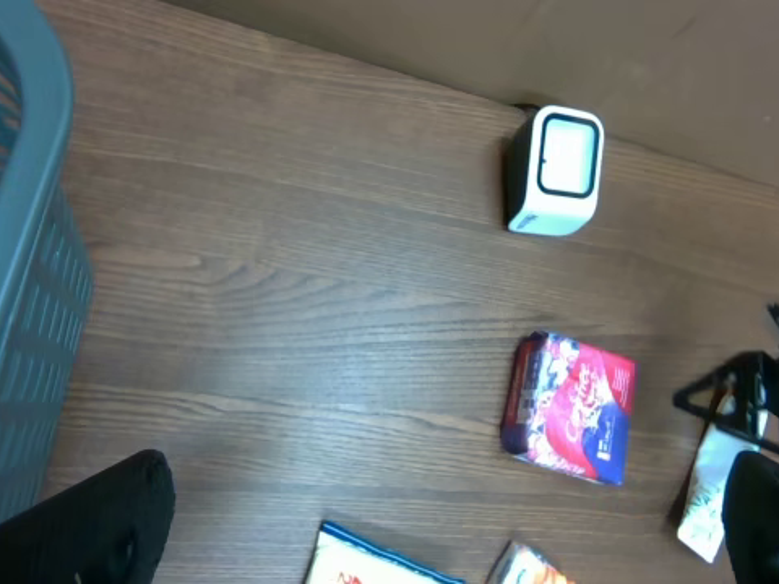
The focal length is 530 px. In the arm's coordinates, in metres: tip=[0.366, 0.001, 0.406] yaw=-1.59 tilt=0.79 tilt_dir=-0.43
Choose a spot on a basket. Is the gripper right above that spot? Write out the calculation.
Basket: pixel (5, 283)
Where the gripper would land: (263, 436)
Error right in the image ~ -0.119 m
Error up in the image ~ 0.061 m
Image right, in the arm's axes = (cos(yaw), sin(yaw)) = (cos(-1.59), sin(-1.59)) = (-0.019, -1.000)
Image up, in the arm's axes = (-sin(yaw), cos(yaw)) = (1.000, -0.019)
Move = error right * image right + error up * image up = -0.119 * (-0.019, -1.000) + 0.061 * (1.000, -0.019) = (0.063, 0.118) m
Goal = tip + move = (0.366, 0.001) + (0.063, 0.118) = (0.429, 0.119) m
Distance to move = sqrt(0.063**2 + 0.118**2) = 0.134 m
Lined up (within 0.02 m)? 0.134 >= 0.02, so no
